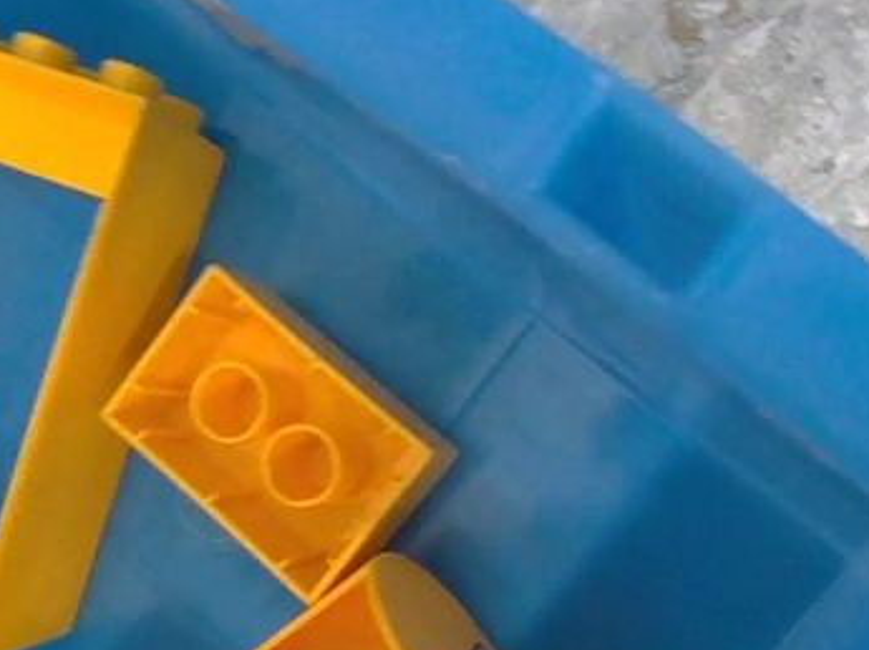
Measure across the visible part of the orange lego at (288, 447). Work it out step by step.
Real size ≈ 4.9 cm
Edge pixels: (158, 334), (388, 534)
Size in the image = √((388 − 158)² + (534 − 334)²) = 305 px
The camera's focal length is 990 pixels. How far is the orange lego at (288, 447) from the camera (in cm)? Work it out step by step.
Depth = focal length × real size ÷ size in the image = 990 × 4.9 ÷ 305 = 15.9 cm
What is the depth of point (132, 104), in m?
0.153
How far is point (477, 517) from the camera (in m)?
0.174
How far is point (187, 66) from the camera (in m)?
0.183
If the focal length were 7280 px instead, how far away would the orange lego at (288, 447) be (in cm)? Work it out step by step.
Depth = focal length × real size ÷ size in the image = 7280 × 4.9 ÷ 305 = 117.0 cm
